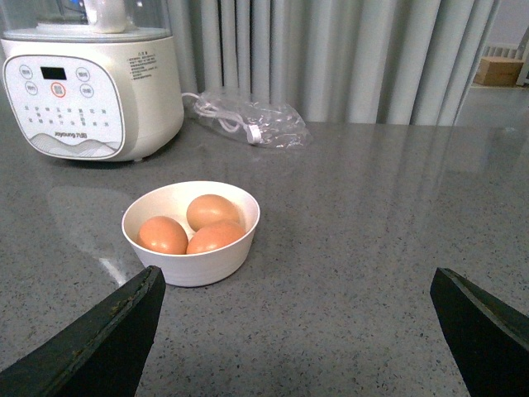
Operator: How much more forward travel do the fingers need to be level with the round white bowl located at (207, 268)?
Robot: about 12.1 centimeters
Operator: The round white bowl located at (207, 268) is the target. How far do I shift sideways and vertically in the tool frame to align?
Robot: left: 5.4 centimeters, then down: 10.3 centimeters
